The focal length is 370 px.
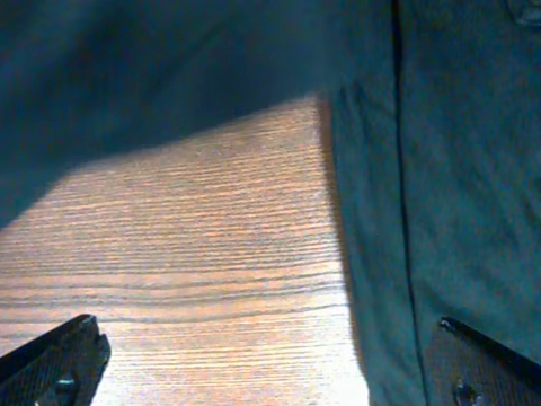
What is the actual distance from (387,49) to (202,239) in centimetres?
12.7

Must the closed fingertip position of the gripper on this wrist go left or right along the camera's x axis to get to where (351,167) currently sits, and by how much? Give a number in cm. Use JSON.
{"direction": "right", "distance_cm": 4.0}

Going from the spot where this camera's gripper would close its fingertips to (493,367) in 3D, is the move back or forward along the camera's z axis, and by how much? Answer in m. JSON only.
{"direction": "back", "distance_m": 0.024}

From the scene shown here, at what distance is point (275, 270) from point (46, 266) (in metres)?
0.127

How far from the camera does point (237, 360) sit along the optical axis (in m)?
0.199

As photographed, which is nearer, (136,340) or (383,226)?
(383,226)

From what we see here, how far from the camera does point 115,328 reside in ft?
0.664

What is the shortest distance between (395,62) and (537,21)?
6.0 cm

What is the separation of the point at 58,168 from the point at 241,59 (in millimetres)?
112

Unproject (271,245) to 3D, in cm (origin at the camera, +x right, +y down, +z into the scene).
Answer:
(0.0, 2.2, 18.8)

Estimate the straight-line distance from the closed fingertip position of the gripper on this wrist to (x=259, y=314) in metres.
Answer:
0.102

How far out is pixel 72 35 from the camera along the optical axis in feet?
0.588

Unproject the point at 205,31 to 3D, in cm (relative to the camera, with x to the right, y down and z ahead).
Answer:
(-3.1, -8.2, 17.3)

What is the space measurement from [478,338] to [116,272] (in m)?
0.175

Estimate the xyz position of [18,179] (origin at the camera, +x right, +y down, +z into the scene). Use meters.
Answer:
(-0.136, -0.012, 0.193)

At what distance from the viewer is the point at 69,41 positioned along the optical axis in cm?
18.0

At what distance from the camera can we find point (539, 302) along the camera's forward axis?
0.584 feet

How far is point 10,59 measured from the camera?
183 mm

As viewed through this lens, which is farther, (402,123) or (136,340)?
(136,340)

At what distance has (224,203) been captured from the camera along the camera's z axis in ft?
0.611

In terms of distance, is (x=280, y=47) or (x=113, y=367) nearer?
(x=280, y=47)

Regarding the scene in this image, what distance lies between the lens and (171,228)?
0.191 metres

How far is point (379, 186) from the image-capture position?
176mm

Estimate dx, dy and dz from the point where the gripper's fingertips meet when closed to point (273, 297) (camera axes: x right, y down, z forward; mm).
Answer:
(3, 15, 97)

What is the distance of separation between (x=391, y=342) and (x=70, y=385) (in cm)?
15.4
